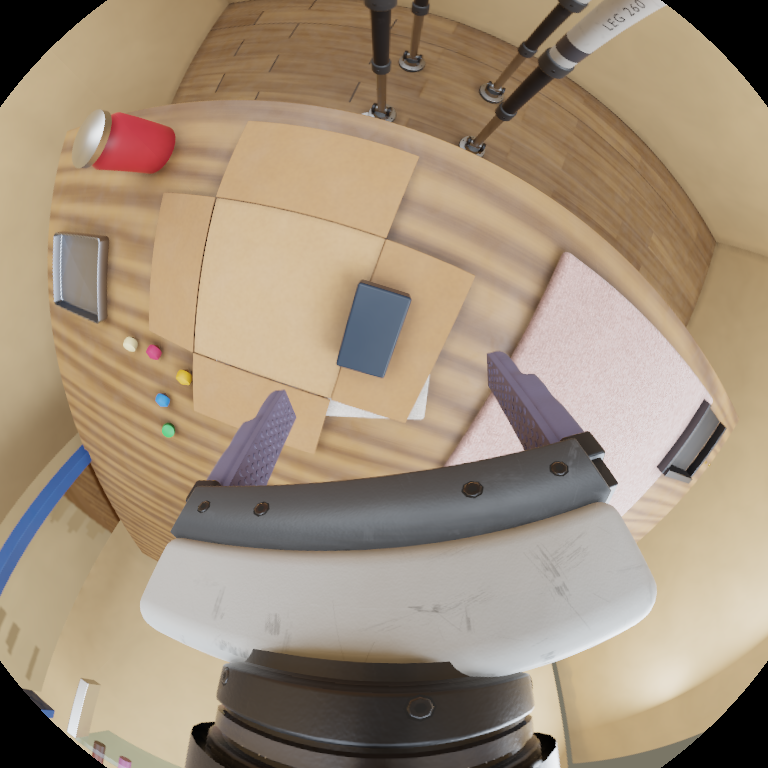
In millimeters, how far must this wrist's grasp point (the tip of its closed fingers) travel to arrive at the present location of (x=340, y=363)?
153

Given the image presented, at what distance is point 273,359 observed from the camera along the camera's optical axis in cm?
32.6

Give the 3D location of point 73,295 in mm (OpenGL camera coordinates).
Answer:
(-563, 160, -275)

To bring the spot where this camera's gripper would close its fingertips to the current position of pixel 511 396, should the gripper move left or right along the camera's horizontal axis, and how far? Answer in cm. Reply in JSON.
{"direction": "right", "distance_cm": 5.2}

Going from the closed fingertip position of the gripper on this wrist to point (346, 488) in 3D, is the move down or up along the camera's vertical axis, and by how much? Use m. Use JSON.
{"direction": "down", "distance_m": 0.023}

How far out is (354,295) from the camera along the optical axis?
264 millimetres

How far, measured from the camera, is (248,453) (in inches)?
4.24

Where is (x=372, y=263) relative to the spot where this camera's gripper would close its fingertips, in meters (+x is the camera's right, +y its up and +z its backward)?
(-0.012, 0.124, -0.120)

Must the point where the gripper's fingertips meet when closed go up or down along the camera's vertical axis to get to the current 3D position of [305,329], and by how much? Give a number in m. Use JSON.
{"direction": "up", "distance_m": 0.063}

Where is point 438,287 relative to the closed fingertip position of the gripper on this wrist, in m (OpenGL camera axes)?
(0.056, 0.102, -0.128)

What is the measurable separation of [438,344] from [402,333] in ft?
0.139

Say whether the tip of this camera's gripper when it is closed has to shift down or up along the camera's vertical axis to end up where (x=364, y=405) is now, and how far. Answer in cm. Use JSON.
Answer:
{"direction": "down", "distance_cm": 2.5}

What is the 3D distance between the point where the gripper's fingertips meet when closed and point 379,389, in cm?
18.8

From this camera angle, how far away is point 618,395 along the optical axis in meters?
0.341

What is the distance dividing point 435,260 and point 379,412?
193 mm

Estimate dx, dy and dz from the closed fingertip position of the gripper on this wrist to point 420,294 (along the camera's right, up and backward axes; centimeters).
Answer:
(3.7, 9.5, -13.2)

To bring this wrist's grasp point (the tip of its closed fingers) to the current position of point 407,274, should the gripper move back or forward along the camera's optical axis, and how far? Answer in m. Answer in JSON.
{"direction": "forward", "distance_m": 0.123}

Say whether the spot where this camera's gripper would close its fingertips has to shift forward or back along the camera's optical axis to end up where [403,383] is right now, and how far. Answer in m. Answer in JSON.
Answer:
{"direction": "forward", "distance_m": 0.183}

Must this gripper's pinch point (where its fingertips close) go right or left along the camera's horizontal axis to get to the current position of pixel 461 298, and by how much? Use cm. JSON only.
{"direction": "right", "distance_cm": 8.1}

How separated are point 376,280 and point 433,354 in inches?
4.09
